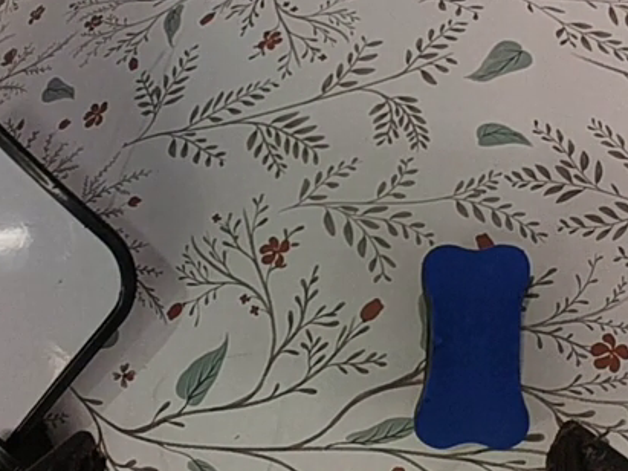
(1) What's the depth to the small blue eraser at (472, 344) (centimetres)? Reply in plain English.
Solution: Maybe 16.2 cm.
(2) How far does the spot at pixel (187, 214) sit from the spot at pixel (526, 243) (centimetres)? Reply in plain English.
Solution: It comes to 14.6 cm.
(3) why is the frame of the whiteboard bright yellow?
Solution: it isn't yellow, the frame around the board is black.
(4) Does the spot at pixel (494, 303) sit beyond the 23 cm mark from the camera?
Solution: no
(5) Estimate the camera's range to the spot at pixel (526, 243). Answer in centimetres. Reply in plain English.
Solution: Its depth is about 18.8 cm.
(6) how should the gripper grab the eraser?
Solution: close the fingers across its narrow middle, where the sides curve inward.
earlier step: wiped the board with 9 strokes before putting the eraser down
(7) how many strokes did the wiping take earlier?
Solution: 9 strokes
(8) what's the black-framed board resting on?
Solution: it's lying on a pale surface with a floral and leaf pattern.
